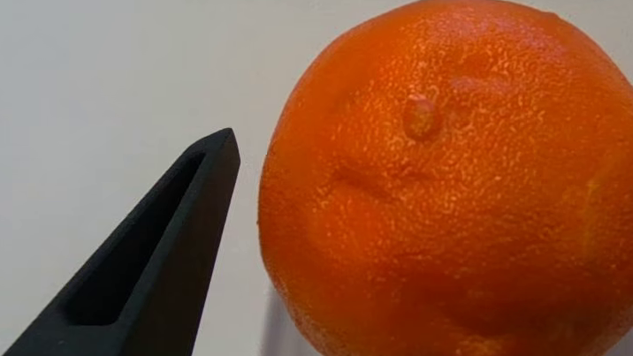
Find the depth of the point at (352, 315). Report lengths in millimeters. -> 83 mm
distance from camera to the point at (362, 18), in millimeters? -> 179 mm
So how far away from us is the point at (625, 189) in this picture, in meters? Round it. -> 0.07 m
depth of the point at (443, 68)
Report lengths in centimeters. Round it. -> 8 cm
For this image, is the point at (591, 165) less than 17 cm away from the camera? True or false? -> True
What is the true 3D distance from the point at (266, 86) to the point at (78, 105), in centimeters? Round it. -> 6 cm
